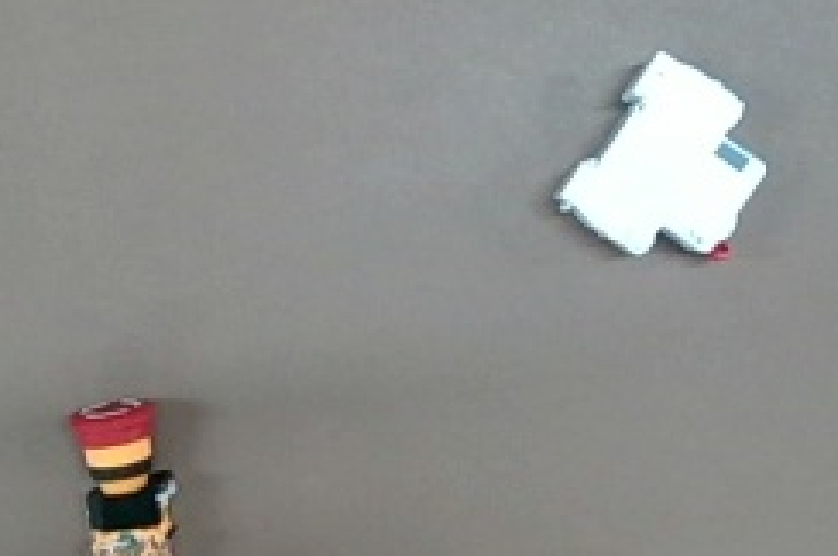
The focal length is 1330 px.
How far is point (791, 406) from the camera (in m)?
0.60
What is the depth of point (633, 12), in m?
0.58
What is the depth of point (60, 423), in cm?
61.1
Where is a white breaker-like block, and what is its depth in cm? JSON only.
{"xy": [667, 176], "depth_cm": 55.5}
